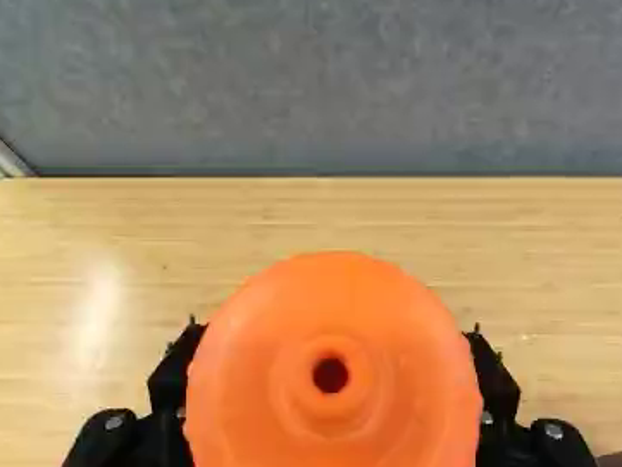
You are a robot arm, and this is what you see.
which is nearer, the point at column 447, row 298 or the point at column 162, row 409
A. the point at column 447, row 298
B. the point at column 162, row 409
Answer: B
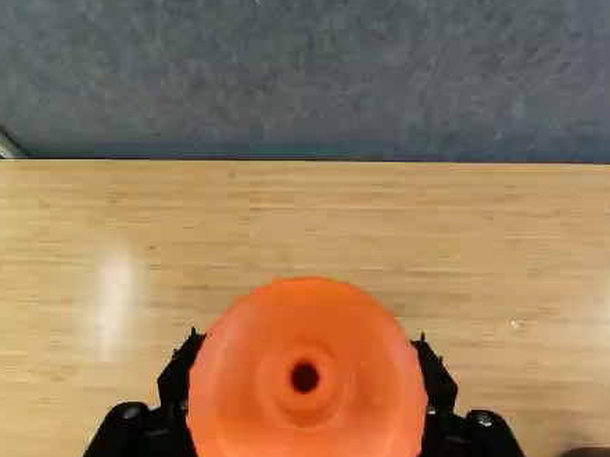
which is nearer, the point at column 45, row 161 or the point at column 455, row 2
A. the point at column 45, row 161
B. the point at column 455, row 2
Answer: B
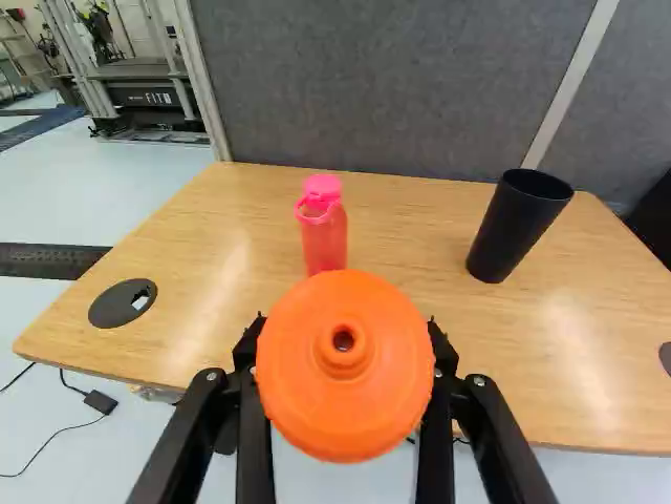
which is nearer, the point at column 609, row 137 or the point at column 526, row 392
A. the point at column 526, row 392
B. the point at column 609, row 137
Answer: A
